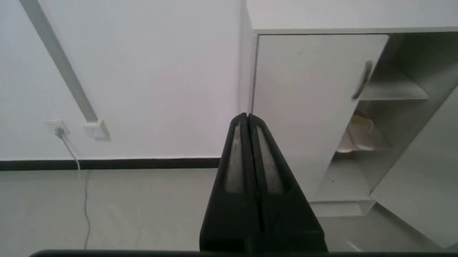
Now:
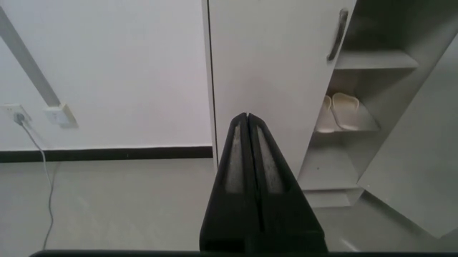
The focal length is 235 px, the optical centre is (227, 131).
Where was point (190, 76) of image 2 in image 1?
[219, 97]
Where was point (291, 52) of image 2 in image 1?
[322, 92]
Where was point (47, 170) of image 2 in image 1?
[81, 178]
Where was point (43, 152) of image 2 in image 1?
[78, 161]
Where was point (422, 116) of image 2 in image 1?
[432, 141]
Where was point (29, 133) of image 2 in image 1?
[67, 144]
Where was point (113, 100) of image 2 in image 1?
[147, 117]
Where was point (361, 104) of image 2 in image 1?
[374, 126]
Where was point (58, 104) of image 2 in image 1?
[95, 120]
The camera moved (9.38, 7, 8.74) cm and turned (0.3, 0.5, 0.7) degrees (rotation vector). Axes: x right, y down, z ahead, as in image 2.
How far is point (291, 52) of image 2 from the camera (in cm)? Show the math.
In image 1: (322, 92)
Lens distortion: small
Without the rotation = (322, 92) rotated by (-0.3, -0.5, -0.7) degrees = (319, 92)
Disparity in y = 92 − 52 = 40 px
Pixels from centre = 92 − 131 = -39 px
Depth = (focal length × move down − pixels from centre × move ahead) / disparity = (235 × 7 − (-39) × 8.74) / 40 = (1645 − (-340.86)) / 40 = 1985.86 / 40 = 49.6 cm
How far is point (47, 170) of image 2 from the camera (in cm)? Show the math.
In image 1: (81, 178)
Lens distortion: small
Without the rotation = (81, 178) rotated by (-0.3, -0.5, -0.7) degrees = (79, 181)
Disparity in x = 79 − 47 = 32 px
Pixels from centre = 79 − 227 = -148 px
Depth = (focal length × move right − pixels from centre × move ahead) / disparity = (235 × 9.38 − (-148) × 8.74) / 32 = (2204.3 − (-1293.52)) / 32 = 3497.82 / 32 = 109.3 cm
